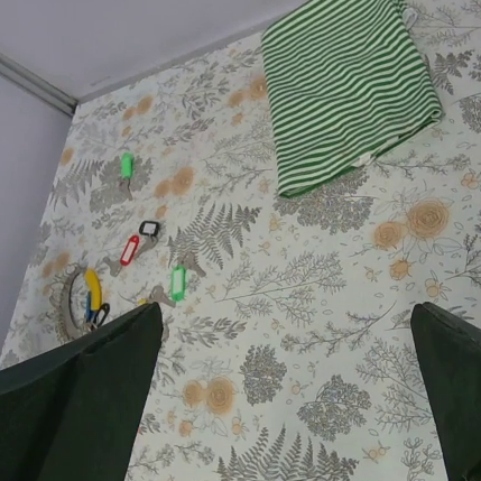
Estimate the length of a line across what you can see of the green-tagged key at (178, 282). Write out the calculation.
Physical span ≈ 4.6 cm
Edge pixels: (178, 266), (178, 301)
Span in the image = 301 − 266 = 35 px
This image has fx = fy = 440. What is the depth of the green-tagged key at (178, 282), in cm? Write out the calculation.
Depth = focal length × physical span / span in the image = 440 × 4.6 / 35 = 57.8 cm
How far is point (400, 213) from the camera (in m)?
0.435
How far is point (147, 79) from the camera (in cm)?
78.2
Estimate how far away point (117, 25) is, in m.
0.718
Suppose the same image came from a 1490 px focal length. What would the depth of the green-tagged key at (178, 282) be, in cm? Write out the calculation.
Depth = focal length × physical span / span in the image = 1490 × 4.6 / 35 = 195.8 cm
